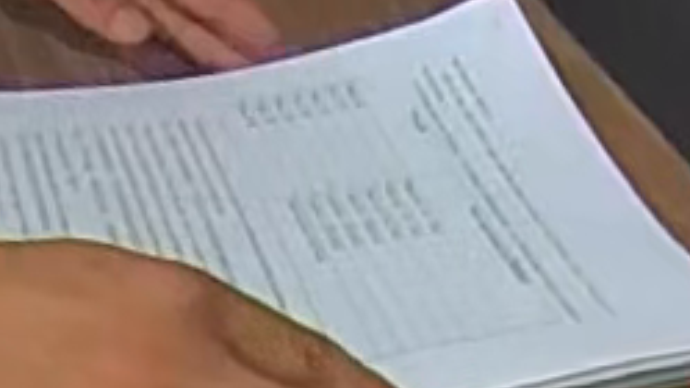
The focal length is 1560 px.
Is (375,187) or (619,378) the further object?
(375,187)

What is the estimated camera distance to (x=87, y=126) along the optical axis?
0.593 m

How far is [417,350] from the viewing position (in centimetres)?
49.6

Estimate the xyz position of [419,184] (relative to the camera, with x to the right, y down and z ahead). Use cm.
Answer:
(2.7, -0.4, 56.9)

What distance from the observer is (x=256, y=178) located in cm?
56.5

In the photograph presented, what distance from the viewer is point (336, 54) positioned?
0.640 m

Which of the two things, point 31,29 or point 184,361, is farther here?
point 31,29

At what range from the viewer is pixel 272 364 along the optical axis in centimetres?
43.5

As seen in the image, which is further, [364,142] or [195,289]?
[364,142]

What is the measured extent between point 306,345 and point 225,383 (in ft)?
0.124

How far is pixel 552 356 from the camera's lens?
19.09 inches

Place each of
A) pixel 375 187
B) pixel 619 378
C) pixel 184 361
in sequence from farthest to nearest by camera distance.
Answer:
pixel 375 187
pixel 619 378
pixel 184 361

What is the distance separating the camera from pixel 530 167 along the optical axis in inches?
22.92

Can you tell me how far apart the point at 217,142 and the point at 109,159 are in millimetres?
40

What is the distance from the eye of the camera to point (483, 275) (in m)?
0.526

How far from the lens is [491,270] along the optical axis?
529 mm

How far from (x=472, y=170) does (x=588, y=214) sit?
0.166 feet

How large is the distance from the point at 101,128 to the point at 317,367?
0.184 m

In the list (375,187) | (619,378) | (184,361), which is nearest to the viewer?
(184,361)

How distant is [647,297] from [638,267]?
21mm

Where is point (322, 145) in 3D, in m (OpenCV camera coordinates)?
(-0.008, -0.018, 0.591)

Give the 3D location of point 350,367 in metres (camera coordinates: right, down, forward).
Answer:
(0.002, 0.051, 0.454)
